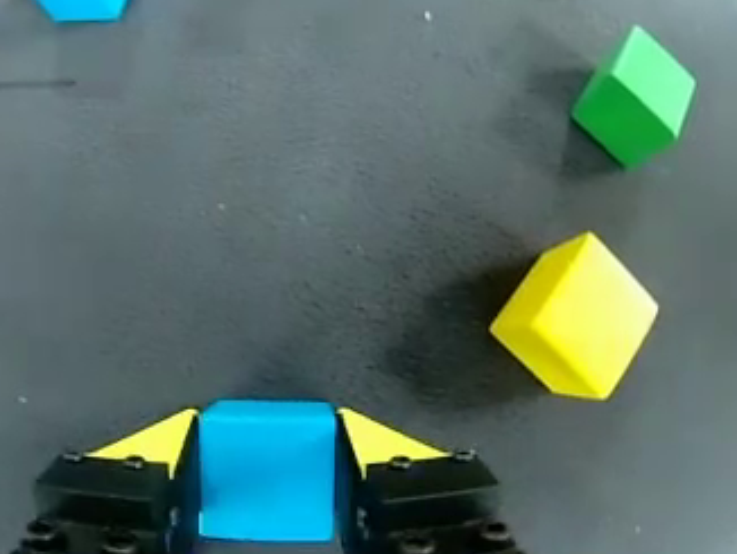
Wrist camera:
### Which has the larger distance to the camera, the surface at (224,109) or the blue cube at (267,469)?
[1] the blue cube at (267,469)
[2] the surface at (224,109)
[2] the surface at (224,109)

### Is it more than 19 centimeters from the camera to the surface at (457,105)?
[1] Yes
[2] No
[2] No

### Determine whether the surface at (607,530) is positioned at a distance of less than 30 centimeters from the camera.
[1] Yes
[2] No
[1] Yes

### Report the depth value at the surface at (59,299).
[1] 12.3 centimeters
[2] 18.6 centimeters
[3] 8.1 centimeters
[1] 12.3 centimeters

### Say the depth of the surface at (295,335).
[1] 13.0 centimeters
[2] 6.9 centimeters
[1] 13.0 centimeters

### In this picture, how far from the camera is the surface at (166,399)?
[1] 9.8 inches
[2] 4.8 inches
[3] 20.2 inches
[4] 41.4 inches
[2] 4.8 inches

